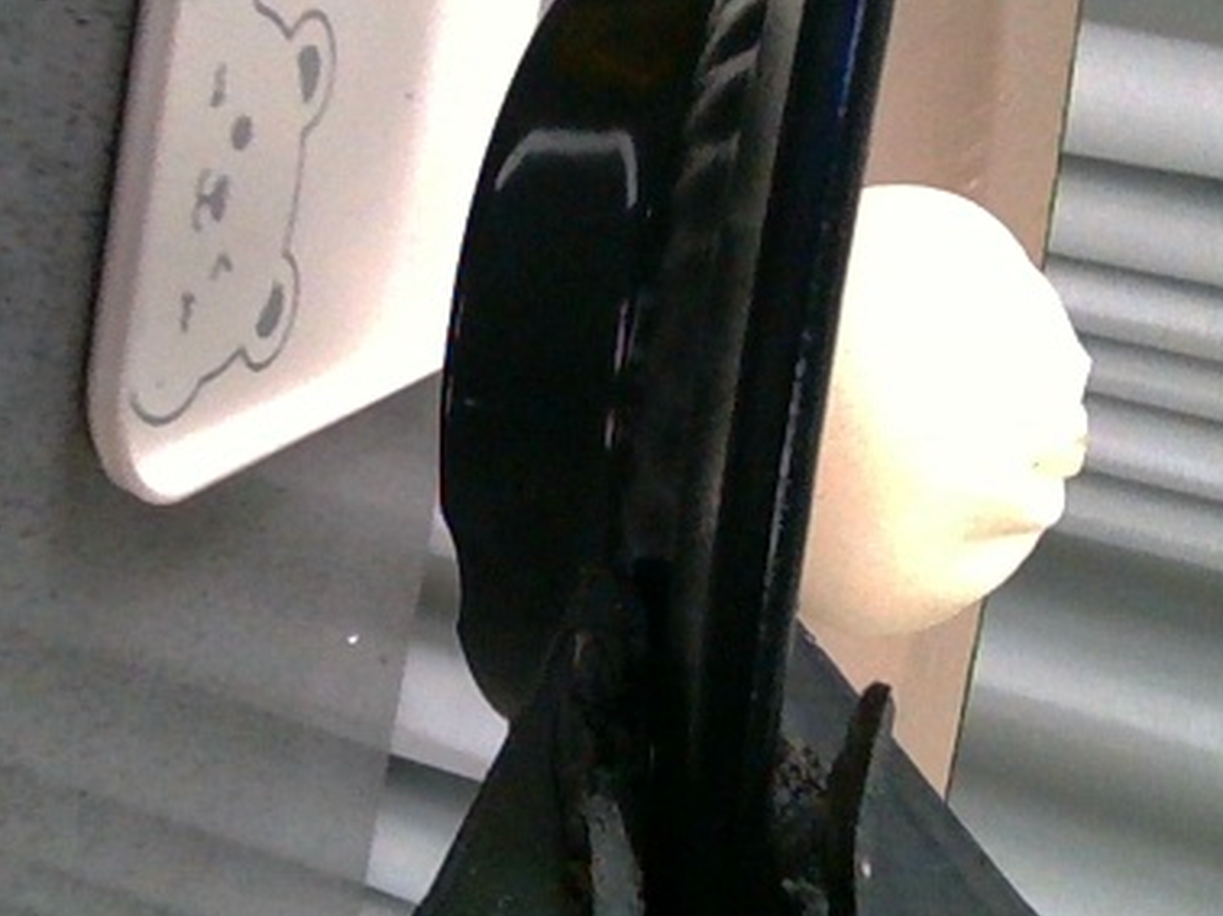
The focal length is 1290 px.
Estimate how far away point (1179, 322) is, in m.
0.52
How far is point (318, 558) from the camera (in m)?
0.47
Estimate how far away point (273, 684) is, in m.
0.46
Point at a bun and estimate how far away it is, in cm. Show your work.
Location: (952, 399)
Edge pixels: (927, 630), (987, 213)
Size in the image = √((987 - 927)² + (630 - 213)²) = 421 px
Physical size ≈ 5.1 cm
Distance from the camera = focal length · physical size / size in the image = 1290 · 5.1 / 421 = 15.6 cm
